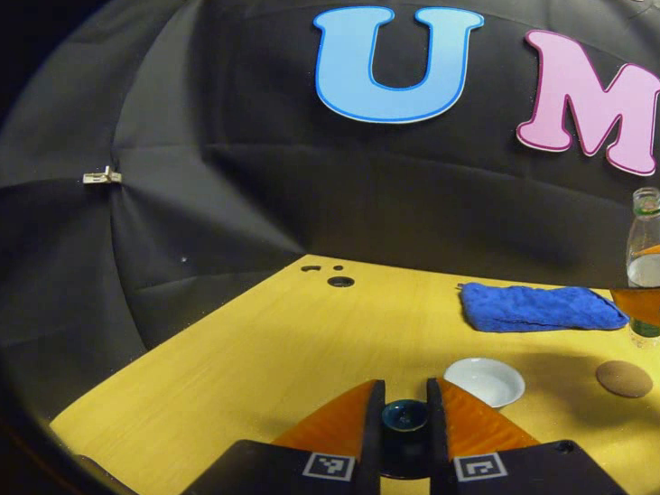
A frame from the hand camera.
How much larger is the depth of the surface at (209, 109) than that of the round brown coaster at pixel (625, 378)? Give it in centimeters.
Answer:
approximately 42.5cm
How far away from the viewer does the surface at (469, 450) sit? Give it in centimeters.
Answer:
approximately 5.9cm
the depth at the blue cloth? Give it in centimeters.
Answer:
approximately 42.3cm
